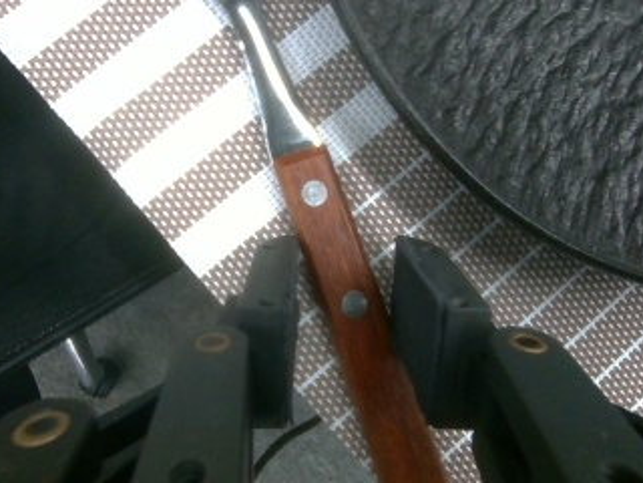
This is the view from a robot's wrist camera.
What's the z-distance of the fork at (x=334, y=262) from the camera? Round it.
About 9 cm
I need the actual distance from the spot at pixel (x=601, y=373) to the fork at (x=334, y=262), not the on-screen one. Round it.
About 9 cm
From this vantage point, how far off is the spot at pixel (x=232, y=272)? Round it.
About 11 cm
